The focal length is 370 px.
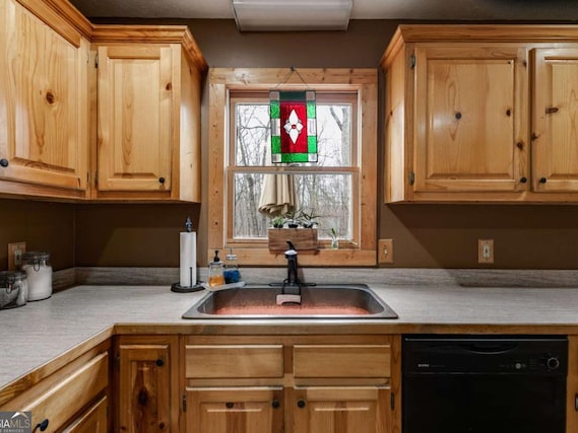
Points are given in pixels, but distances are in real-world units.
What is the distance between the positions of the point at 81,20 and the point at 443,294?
211cm

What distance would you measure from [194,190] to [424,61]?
4.31 feet

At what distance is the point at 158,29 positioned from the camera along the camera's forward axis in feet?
5.55

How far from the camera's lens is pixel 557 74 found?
66.5 inches

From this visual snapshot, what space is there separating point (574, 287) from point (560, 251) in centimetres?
20

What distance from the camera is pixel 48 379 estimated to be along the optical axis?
1019 mm

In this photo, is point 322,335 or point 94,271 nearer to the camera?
point 322,335

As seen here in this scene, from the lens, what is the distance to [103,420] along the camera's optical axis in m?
1.29

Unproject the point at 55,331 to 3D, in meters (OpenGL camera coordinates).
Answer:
(-0.80, -0.39, -1.25)

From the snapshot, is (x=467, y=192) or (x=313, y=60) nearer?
(x=467, y=192)

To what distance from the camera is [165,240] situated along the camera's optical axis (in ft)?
6.87

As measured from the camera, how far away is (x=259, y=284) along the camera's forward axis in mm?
2054

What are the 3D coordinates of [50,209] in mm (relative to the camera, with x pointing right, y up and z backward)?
(-1242, 37, -1912)

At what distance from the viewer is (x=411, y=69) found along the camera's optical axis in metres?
1.72

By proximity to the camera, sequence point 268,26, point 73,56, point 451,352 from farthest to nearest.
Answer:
point 268,26 → point 73,56 → point 451,352

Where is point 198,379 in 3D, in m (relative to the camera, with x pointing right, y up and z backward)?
(-0.34, -0.61, -1.38)

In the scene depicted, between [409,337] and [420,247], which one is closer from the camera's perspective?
[409,337]

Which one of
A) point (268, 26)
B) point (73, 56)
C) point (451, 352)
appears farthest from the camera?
point (268, 26)

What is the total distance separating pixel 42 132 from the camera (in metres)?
1.40

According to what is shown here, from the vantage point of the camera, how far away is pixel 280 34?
2.09 metres

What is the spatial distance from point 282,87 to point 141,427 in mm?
1778

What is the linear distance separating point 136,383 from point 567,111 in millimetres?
2190

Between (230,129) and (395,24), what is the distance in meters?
1.13
